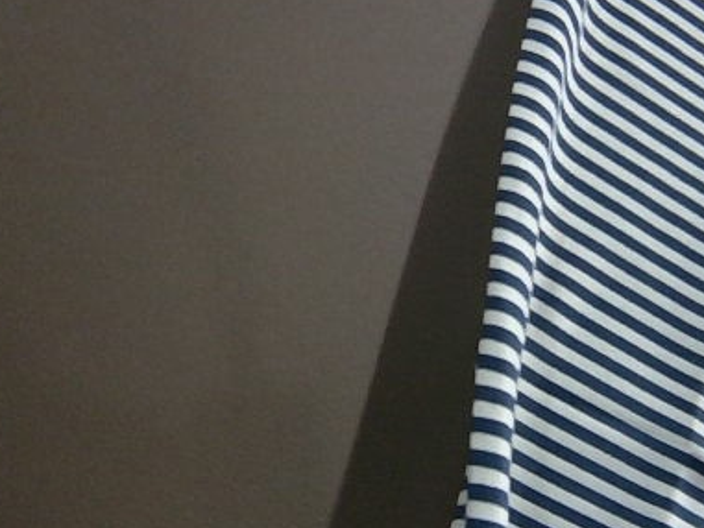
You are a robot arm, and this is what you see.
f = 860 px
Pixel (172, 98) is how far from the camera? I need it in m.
0.199m
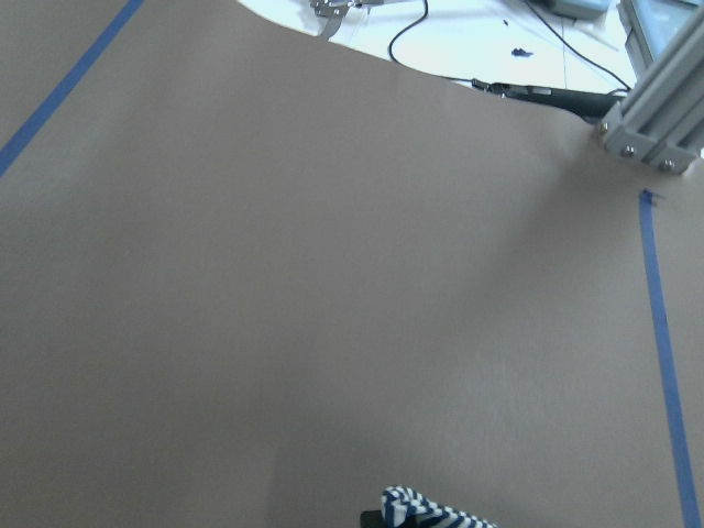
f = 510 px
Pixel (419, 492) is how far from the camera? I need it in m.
0.230m
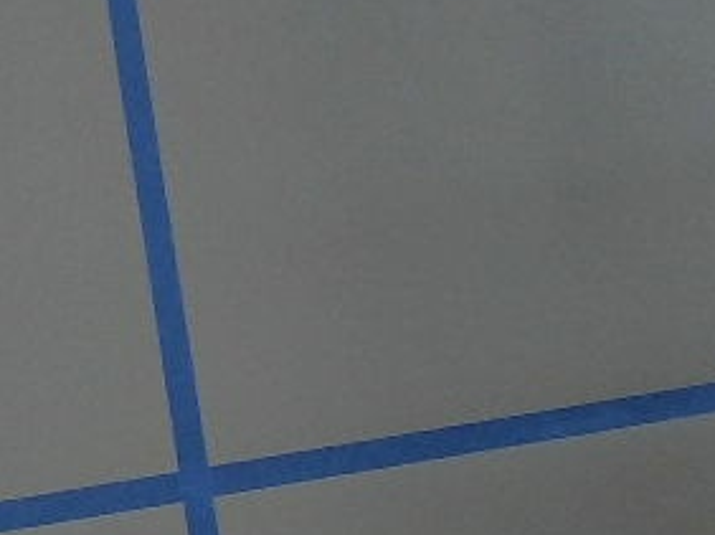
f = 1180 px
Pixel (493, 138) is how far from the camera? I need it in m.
0.413m
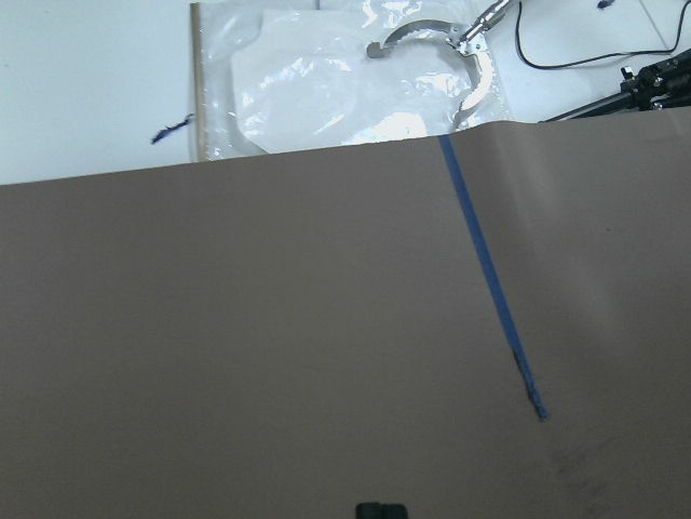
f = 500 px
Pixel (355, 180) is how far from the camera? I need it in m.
0.436m
